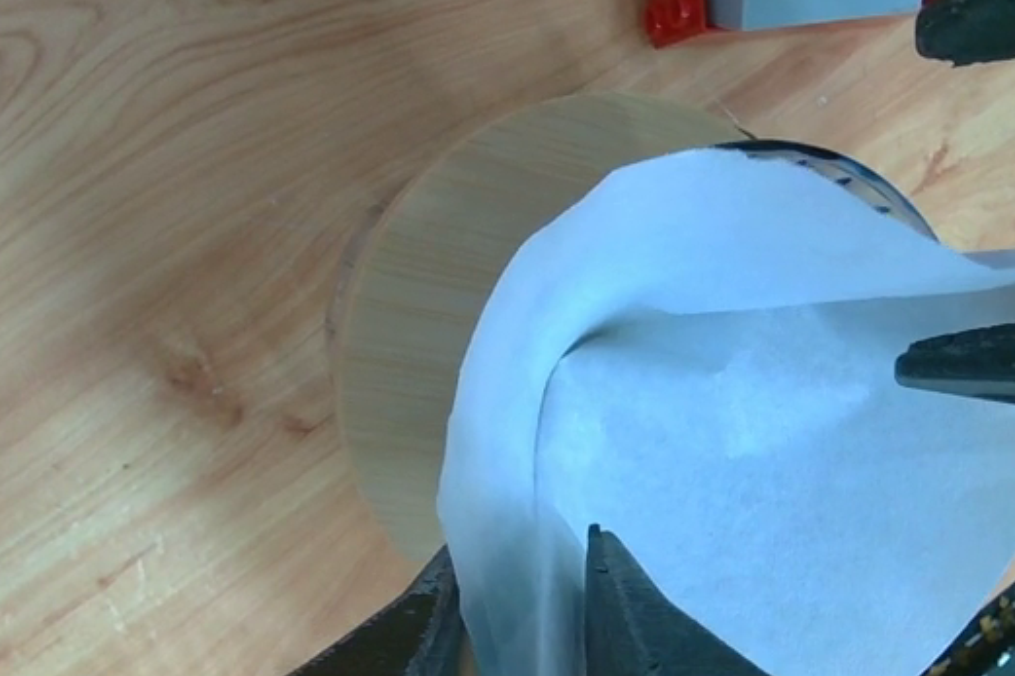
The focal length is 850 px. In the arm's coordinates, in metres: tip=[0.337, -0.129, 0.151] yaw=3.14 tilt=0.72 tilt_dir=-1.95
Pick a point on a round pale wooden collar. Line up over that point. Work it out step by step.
Round pale wooden collar: pixel (519, 172)
Spot straight below the gripper: (535, 542)
Gap right in the image ≈ 0.007 m
Gap up in the image ≈ 0.065 m
Image right, in the arm's axes = (cos(yaw), sin(yaw)) = (cos(3.14), sin(3.14)) = (-1.000, 0.002)
Image up, in the arm's axes = (-sin(yaw), cos(yaw)) = (-0.002, -1.000)
Move = gap right × image right + gap up × image up = 0.007 × (-1.000, 0.002) + 0.065 × (-0.002, -1.000) = (-0.007, -0.065) m
Target = tip + move = (0.337, -0.129) + (-0.007, -0.065) = (0.330, -0.194) m
Distance to move = √((-0.007)² + (-0.065)²) = 0.065 m
Lined up already (within 0.02 m)? 0.065 ≥ 0.02, so no
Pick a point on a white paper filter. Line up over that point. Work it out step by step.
White paper filter: pixel (684, 412)
Spot straight below the gripper: (535, 542)
Gap right in the image ≈ 0.028 m
Gap up in the image ≈ 0.022 m
Image right, in the arm's axes = (cos(yaw), sin(yaw)) = (cos(3.14), sin(3.14)) = (-1.000, 0.002)
Image up, in the arm's axes = (-sin(yaw), cos(yaw)) = (-0.002, -1.000)
Move = gap right × image right + gap up × image up = 0.028 × (-1.000, 0.002) + 0.022 × (-0.002, -1.000) = (-0.028, -0.022) m
Target = tip + move = (0.337, -0.129) + (-0.028, -0.022) = (0.309, -0.151) m
Distance to move = √((-0.028)² + (-0.022)²) = 0.036 m
Lined up already (within 0.02 m)? 0.036 ≥ 0.02, so no
